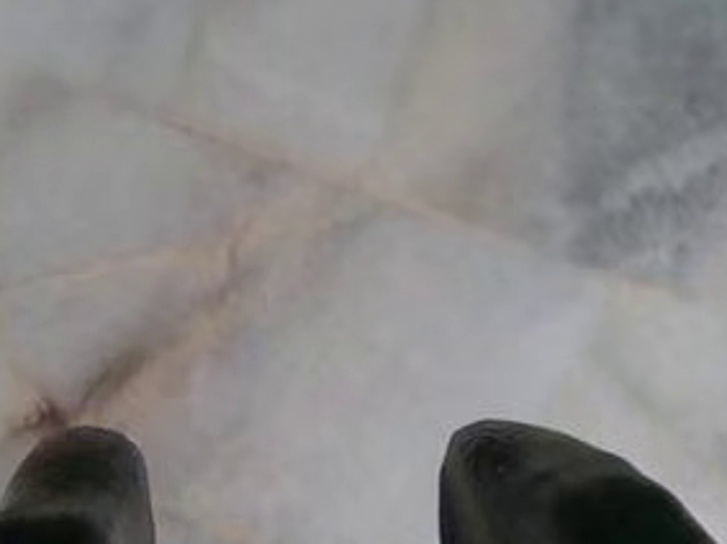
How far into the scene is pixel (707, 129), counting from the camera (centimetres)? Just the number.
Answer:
71.8
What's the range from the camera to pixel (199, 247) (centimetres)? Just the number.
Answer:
68.9
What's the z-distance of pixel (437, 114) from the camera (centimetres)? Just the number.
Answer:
71.4
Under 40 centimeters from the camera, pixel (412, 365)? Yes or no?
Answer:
no
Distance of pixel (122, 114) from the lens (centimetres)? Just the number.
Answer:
71.2
